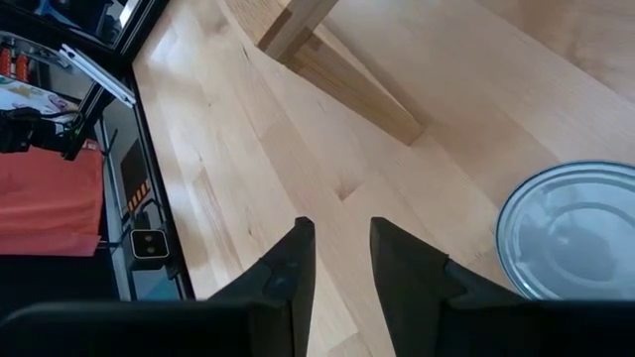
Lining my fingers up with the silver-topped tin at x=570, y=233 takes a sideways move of 0.12 m right.
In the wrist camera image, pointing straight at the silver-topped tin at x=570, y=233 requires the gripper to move down.
